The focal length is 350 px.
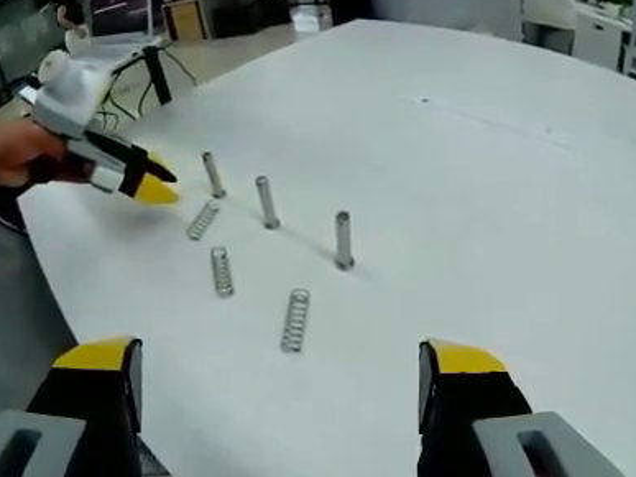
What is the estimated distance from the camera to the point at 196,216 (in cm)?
38.1

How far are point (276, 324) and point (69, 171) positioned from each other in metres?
0.266

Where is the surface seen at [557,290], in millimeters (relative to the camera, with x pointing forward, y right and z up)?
(261, 220, -54)

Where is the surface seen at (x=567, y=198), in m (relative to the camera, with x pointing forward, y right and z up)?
(0.339, 0.303, 0.036)

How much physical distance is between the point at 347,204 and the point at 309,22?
193.72 inches

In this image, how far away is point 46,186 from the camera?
0.473m

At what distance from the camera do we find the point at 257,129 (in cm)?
51.9

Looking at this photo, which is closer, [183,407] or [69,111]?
[183,407]

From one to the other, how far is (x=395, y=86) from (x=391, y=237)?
39.0 cm

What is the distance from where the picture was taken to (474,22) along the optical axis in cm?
102.5

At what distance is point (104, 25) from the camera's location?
577 millimetres

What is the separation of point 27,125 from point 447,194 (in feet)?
1.466

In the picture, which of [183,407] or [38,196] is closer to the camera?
[183,407]

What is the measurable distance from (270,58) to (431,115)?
1.683 feet

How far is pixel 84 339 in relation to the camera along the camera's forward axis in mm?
265

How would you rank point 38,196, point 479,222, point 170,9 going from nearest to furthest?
point 479,222, point 38,196, point 170,9

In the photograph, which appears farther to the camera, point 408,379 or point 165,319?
point 165,319

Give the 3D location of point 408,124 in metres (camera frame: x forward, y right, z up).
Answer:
(0.486, 0.138, 0.165)

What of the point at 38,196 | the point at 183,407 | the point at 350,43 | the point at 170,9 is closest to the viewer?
the point at 183,407

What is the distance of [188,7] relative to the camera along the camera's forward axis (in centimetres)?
393.6

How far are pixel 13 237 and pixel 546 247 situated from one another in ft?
2.208

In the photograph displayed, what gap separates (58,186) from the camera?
468 millimetres

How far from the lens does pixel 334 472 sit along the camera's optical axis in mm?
189
